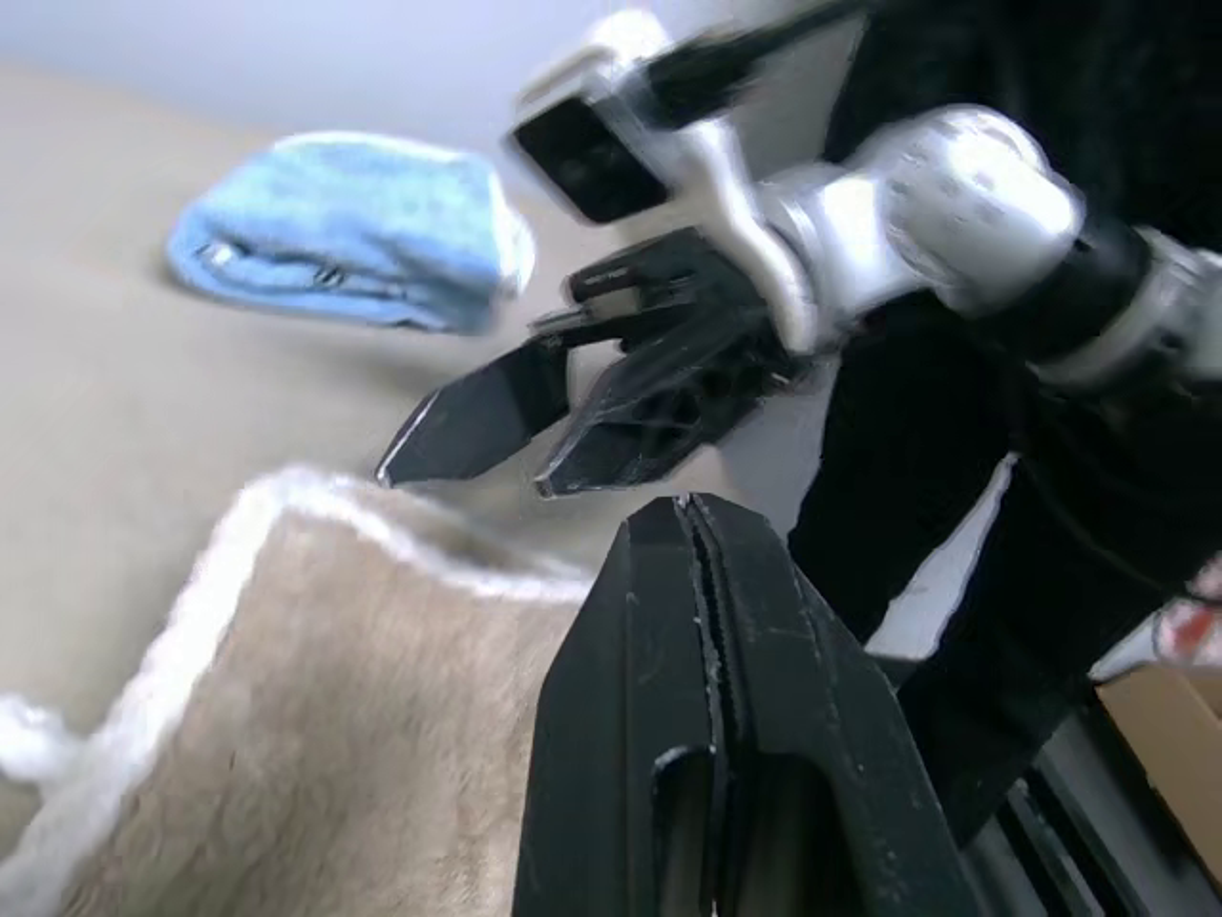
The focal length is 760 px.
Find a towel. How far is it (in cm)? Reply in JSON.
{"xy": [358, 228], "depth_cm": 35.2}
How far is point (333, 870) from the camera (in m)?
0.146
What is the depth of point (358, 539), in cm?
20.9
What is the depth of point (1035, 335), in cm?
26.3
